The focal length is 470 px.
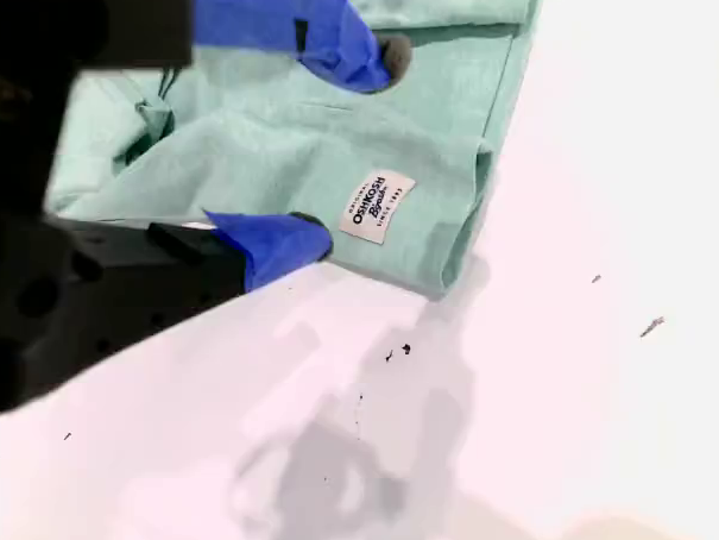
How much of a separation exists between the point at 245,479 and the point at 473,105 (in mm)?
155

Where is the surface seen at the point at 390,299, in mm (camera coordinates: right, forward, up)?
(10, 152, -9)

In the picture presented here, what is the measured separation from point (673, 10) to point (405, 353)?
0.383ft

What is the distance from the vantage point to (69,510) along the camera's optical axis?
243mm

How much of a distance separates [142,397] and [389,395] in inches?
5.36

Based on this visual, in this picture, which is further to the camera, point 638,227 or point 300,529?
point 300,529

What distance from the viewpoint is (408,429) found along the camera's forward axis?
5.59 inches

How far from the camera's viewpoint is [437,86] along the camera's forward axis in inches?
5.57

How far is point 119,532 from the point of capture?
0.714 ft

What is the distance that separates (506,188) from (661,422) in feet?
0.230

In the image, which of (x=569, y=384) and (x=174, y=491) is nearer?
(x=569, y=384)

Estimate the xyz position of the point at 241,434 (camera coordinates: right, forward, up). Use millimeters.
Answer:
(-46, 182, -65)

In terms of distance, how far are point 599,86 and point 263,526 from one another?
0.180 meters

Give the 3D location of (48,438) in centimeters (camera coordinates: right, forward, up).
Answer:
(-18.1, 26.7, -9.8)

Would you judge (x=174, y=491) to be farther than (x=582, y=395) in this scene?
Yes

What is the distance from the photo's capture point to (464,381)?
0.134m

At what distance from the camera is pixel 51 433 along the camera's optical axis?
0.265m

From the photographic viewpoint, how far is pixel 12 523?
0.886ft

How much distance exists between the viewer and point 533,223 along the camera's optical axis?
0.426 feet

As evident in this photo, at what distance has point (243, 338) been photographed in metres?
0.188

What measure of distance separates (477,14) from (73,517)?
0.293 meters
